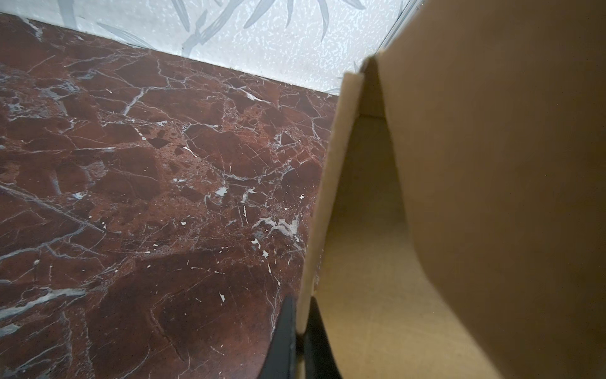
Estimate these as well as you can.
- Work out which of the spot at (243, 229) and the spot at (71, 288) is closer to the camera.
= spot at (71, 288)
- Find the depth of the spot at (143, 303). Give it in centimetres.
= 24.2
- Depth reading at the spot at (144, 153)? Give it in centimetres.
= 33.9
